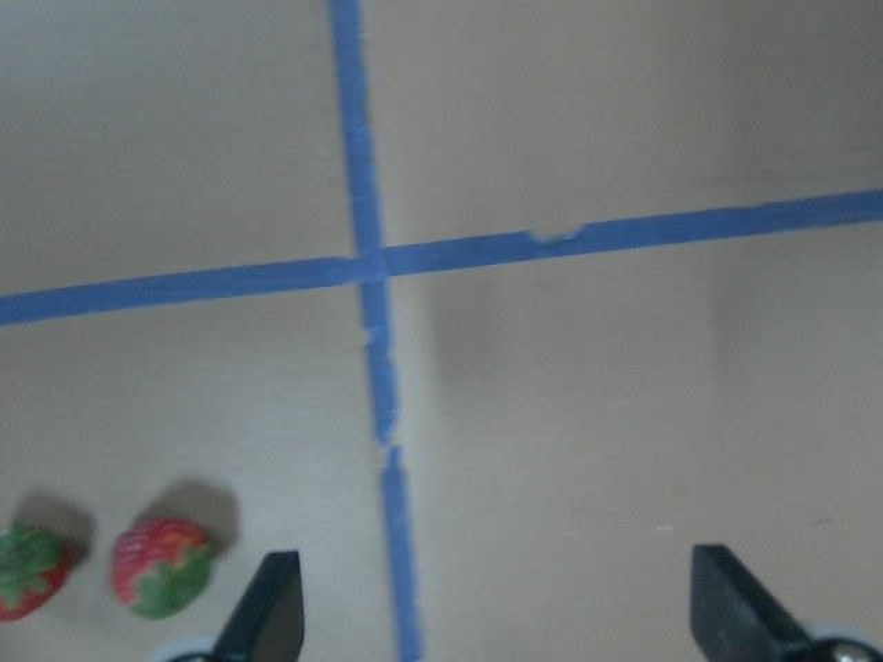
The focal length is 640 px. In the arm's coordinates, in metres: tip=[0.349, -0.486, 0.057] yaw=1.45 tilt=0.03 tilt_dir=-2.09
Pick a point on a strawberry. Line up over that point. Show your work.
Strawberry: pixel (35, 559)
Where the gripper would land: (485, 478)
Error right in the image ~ -0.154 m
Error up in the image ~ -0.022 m
Image right, in the arm's axes = (cos(yaw), sin(yaw)) = (cos(1.45), sin(1.45)) = (0.121, 0.993)
Image up, in the arm's axes = (-sin(yaw), cos(yaw)) = (-0.993, 0.121)
Move = error right * image right + error up * image up = -0.154 * (0.121, 0.993) + (-0.022) * (-0.993, 0.121) = (0.003, -0.156) m
Goal = tip + move = (0.349, -0.486) + (0.003, -0.156) = (0.352, -0.642) m
Length of the move = sqrt(0.003**2 + (-0.156)**2) = 0.156 m
Already lined up (within 0.02 m)? 0.156 >= 0.02, so no
